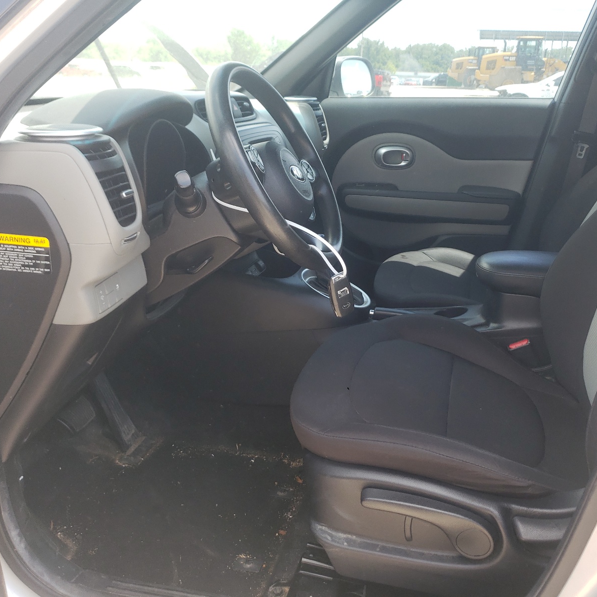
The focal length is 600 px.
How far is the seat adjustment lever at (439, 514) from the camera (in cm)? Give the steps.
Edge pixels: (364, 488), (493, 550)
Physical size ≈ 20.7 cm
Size in pixels = √((493 - 364)² + (550 - 488)²) = 143 px
Depth = focal length × physical size / size in pixels = 600 × 20.7 / 143 = 86.9 cm
